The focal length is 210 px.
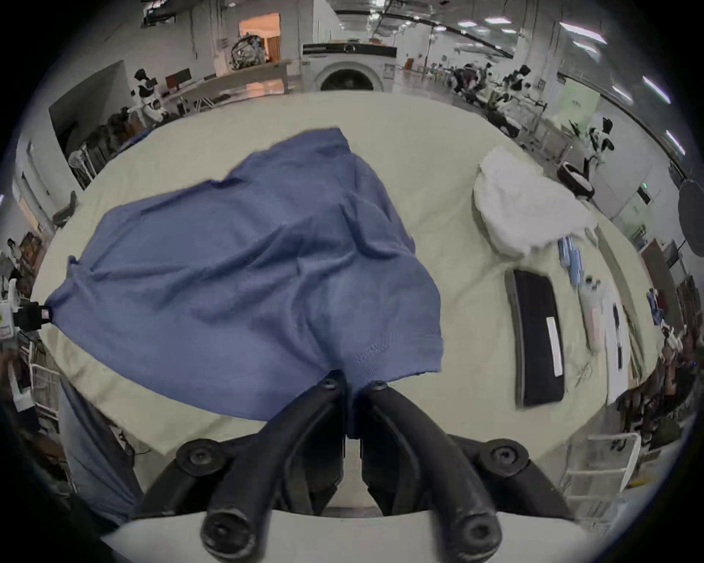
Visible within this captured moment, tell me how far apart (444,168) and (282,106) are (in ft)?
1.79

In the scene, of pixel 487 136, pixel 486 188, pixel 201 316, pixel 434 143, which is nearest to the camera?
pixel 201 316

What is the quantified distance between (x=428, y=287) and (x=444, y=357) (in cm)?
6.3

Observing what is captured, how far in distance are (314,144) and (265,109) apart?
439mm

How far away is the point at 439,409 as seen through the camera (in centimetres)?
14.1

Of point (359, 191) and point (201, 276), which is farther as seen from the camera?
point (359, 191)

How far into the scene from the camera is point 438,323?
166 mm

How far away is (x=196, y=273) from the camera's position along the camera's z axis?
0.551 ft

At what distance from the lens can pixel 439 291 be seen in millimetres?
191

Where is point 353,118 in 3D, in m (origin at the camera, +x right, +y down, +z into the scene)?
(0.004, -0.393, 0.403)

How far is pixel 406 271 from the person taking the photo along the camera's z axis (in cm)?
16.6

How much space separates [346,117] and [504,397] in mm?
592

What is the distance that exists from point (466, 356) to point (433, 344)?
0.04 meters

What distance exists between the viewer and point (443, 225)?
0.763 ft

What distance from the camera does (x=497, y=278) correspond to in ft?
0.66

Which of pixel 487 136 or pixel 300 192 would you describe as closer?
pixel 300 192

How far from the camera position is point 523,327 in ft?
0.54

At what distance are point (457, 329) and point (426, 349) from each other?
0.143 ft

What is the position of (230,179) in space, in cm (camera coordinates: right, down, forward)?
(-18.7, -15.7, 26.1)

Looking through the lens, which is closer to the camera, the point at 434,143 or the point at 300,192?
the point at 300,192

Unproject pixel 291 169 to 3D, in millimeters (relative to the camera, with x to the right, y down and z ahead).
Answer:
(-86, -160, 264)

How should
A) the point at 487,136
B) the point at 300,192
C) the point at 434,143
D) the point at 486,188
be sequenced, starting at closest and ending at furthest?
1. the point at 300,192
2. the point at 486,188
3. the point at 434,143
4. the point at 487,136

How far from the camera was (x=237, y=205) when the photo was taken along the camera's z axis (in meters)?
0.23
